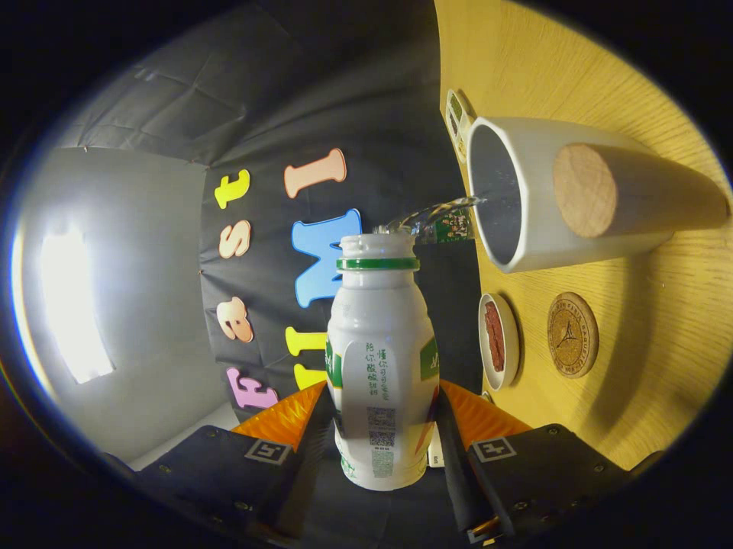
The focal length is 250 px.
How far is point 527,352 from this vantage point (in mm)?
263

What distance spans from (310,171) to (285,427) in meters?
0.951

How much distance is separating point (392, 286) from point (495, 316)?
323mm

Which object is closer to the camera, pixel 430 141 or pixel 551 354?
pixel 551 354

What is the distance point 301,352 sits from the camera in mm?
880

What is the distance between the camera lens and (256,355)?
3.115ft

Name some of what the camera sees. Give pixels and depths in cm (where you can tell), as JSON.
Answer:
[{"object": "round wooden coaster", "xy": [572, 334], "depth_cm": 15.8}, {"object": "small white dish", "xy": [498, 342]}, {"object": "yellow wooden table", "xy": [661, 320]}, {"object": "white bottle", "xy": [380, 343], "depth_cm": 9.4}, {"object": "white cup", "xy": [562, 202]}, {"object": "thin clear stream", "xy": [436, 213]}]

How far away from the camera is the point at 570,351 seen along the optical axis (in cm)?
15.6

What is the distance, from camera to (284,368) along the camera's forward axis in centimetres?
90.7

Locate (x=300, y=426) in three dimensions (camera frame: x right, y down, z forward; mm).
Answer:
(-29, 71, 82)

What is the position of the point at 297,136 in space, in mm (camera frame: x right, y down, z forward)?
(-293, -644, 850)

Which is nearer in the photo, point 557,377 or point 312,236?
point 557,377

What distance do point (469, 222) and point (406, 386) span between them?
1.094ft

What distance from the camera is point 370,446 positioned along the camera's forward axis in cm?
9.7

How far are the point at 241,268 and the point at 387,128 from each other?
2.773 feet

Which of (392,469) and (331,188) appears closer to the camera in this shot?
(392,469)

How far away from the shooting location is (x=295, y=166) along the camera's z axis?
34.54 inches

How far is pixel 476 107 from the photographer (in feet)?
0.835
